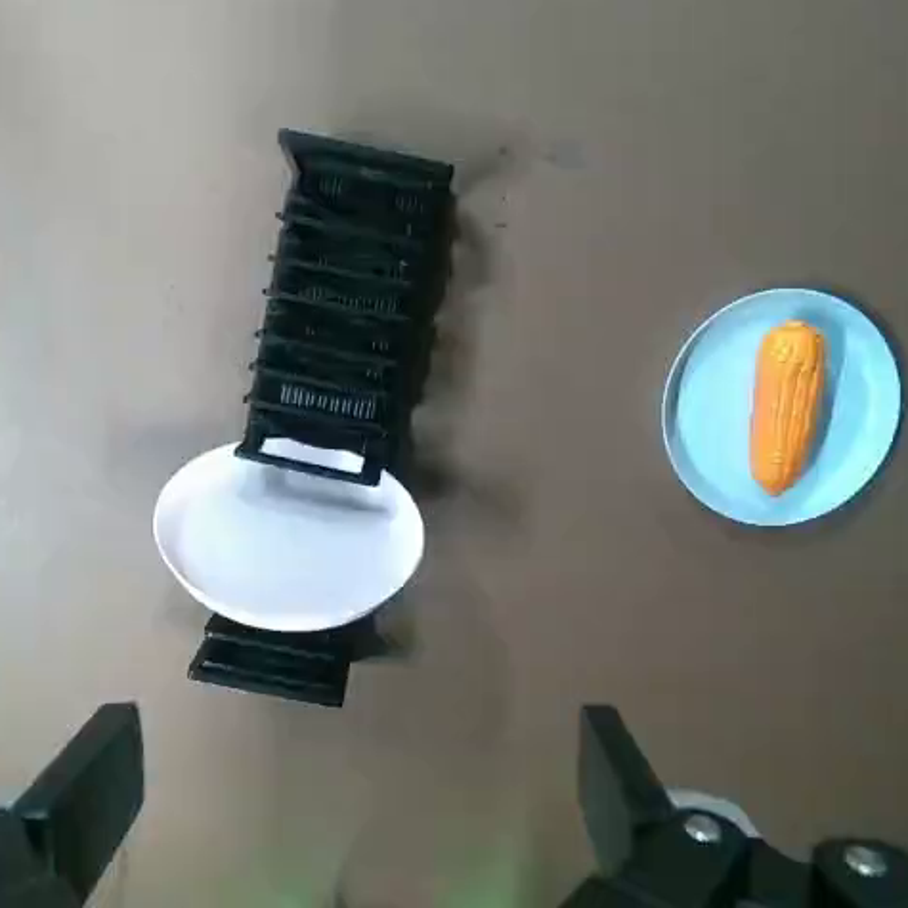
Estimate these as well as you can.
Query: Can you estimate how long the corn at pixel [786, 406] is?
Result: 132 millimetres.
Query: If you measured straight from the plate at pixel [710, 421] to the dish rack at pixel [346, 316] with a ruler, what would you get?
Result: 299 millimetres.
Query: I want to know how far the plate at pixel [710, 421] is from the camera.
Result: 589 millimetres.
